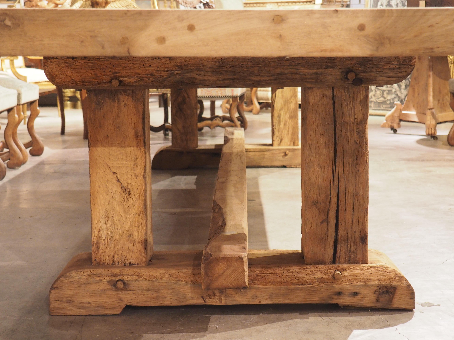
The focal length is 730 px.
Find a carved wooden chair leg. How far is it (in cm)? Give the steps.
Position in the image: (10, 141)
Edges: (10, 109), (14, 168)
Span in pixels = √((14 - 10)² + (168 - 109)²) = 59 px
Actual span ≈ 33.0 cm
Distance = focal length × actual span / span in pixels = 730 × 33.0 / 59 = 408.3 cm
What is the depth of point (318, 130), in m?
2.569
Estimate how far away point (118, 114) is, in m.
2.554
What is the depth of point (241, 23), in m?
2.263
